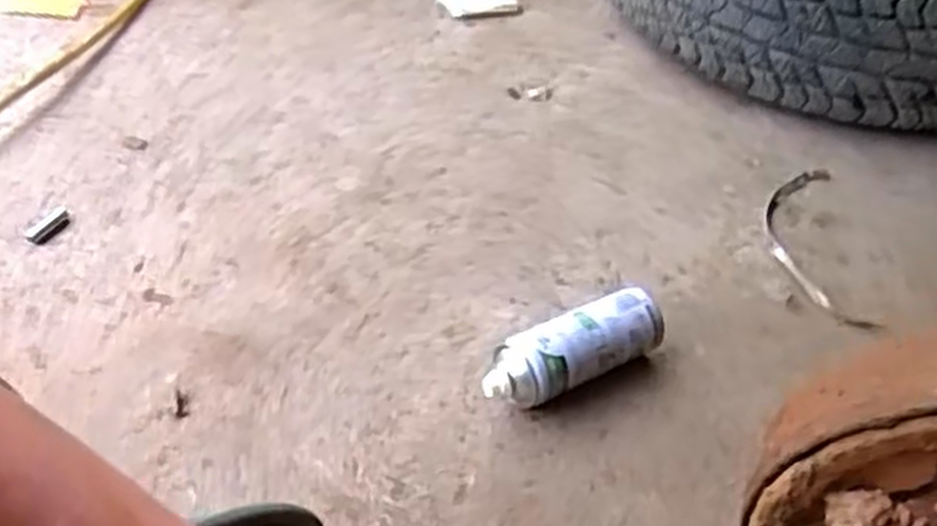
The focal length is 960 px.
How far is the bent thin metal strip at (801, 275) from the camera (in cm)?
108.7
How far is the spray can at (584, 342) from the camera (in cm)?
90.0
